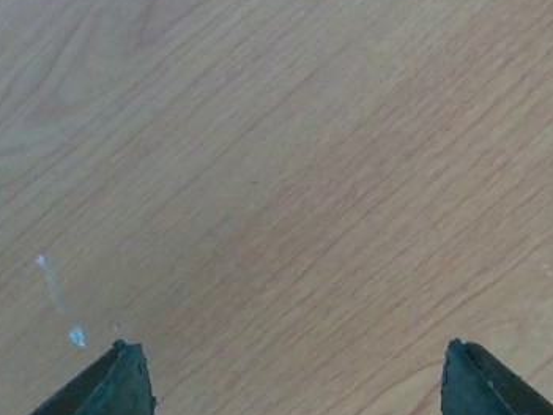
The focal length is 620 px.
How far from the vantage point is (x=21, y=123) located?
0.845 feet

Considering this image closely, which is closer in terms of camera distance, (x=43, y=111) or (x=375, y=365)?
(x=375, y=365)

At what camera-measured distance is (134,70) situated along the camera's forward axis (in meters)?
0.24

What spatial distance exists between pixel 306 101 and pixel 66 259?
11.0 centimetres

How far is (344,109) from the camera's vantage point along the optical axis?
0.21 m

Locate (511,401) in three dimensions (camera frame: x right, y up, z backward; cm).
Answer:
(2.8, -2.3, -7.4)

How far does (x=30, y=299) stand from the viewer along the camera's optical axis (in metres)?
0.24

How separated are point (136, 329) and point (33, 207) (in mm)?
68

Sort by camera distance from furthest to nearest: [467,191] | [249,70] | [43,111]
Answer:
1. [43,111]
2. [249,70]
3. [467,191]

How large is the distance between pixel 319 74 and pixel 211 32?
0.05 m

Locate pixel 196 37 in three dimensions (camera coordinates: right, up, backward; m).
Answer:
(-0.031, 0.067, -0.238)

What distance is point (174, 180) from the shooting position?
9.09 inches

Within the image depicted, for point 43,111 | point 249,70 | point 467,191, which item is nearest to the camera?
point 467,191

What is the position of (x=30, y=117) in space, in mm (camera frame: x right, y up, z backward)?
(-103, 38, -257)

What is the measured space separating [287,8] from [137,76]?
0.215 ft

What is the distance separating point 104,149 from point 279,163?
7.3cm

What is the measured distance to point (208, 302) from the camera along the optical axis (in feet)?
0.72

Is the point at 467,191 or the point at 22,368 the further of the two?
the point at 22,368

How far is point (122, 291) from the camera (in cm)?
23.1

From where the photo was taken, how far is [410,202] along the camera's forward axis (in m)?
0.20

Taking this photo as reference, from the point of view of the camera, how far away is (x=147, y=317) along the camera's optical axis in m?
0.23

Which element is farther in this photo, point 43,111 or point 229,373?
point 43,111

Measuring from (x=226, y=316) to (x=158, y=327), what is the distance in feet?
0.09
